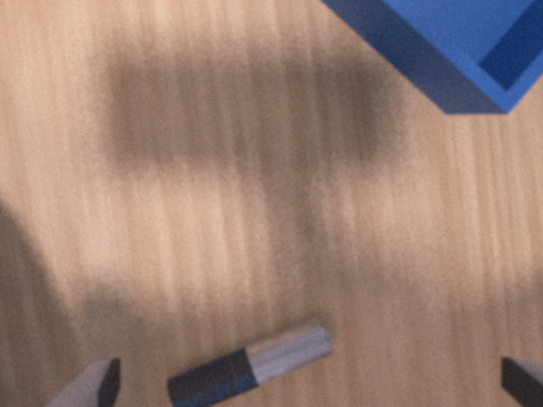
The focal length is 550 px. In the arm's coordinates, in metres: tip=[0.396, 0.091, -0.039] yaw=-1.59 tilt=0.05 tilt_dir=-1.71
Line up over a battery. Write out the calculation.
Battery: at (249, 368)
Going straight down, the gripper lands at: (284, 314)
Gap right in the picture ~ -0.011 m
Gap up in the picture ~ -0.010 m
Picture right, in the arm's axes = (cos(yaw), sin(yaw)) = (cos(-1.59), sin(-1.59)) = (-0.019, -1.000)
Picture up, in the arm's axes = (-sin(yaw), cos(yaw)) = (1.000, -0.019)
Move = gap right * picture right + gap up * picture up = -0.011 * (-0.019, -1.000) + (-0.010) * (1.000, -0.019) = (-0.010, 0.011) m
Goal = tip + move = (0.396, 0.091) + (-0.010, 0.011) = (0.386, 0.102) m
Length of the move = sqrt((-0.010)**2 + 0.011**2) = 0.015 m
Already lined up (within 0.02 m)? 0.015 < 0.02, so yes
